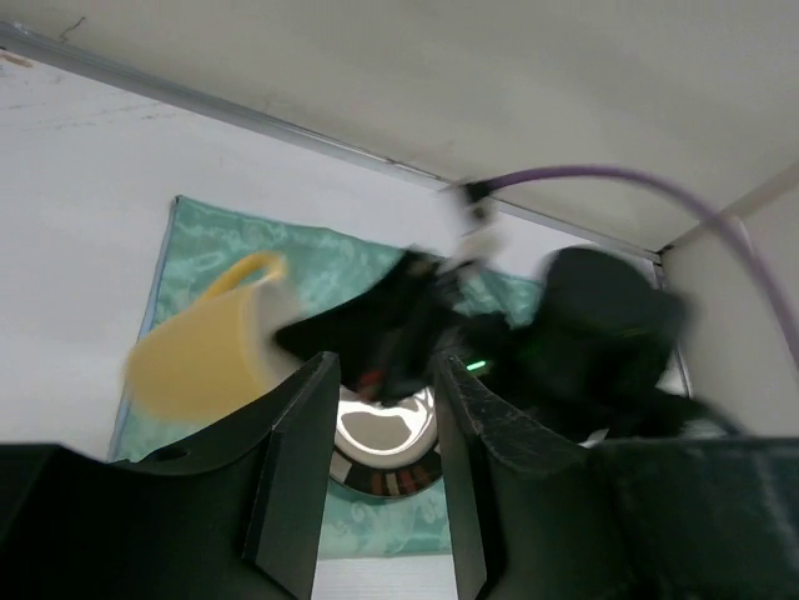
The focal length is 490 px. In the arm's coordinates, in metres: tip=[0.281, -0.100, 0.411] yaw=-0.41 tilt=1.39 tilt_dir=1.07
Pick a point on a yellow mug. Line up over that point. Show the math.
Yellow mug: at (212, 359)
Spot straight below the gripper: (220, 499)
Gap right in the image ≈ -0.041 m
Gap up in the image ≈ 0.052 m
Image right, in the arm's axes = (cos(yaw), sin(yaw)) = (cos(-0.41), sin(-0.41)) = (0.917, -0.399)
Image up, in the arm's axes = (-sin(yaw), cos(yaw)) = (0.399, 0.917)
Move = gap right × image right + gap up × image up = -0.041 × (0.917, -0.399) + 0.052 × (0.399, 0.917) = (-0.017, 0.064) m
Goal = tip + move = (0.281, -0.100) + (-0.017, 0.064) = (0.264, -0.036) m
Length of the move = √((-0.017)² + 0.064²) = 0.066 m
Already lined up (within 0.02 m)? 0.066 ≥ 0.02, so no
